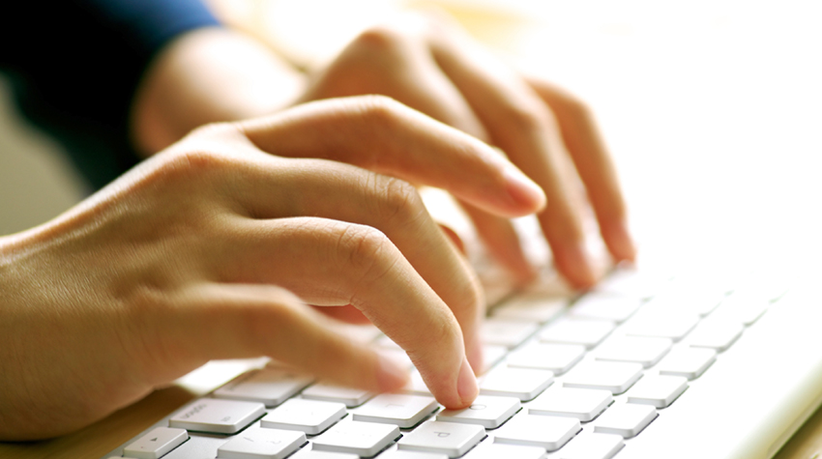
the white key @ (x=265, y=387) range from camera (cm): 19.4
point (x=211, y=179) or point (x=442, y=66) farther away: point (x=442, y=66)
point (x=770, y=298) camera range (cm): 20.7
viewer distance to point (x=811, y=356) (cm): 18.5
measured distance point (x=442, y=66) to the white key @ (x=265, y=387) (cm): 10.6
